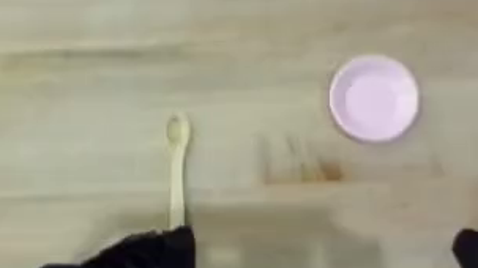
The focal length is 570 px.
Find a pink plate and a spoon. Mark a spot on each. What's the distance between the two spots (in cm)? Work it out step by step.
Pink plate: at (374, 98), depth: about 52.1 cm
Spoon: at (177, 171), depth: about 52.5 cm
Offset across the image: about 19.1 cm
Depth offset = 52.5 - 52.1 = 0.4 cm
Distance = sqrt(offset across the image^2 + depth offset^2) = sqrt(19.1^2 + 0.4^2) = 19.1 cm
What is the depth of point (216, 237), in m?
0.52
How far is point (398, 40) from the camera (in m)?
0.53
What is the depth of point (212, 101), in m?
0.53
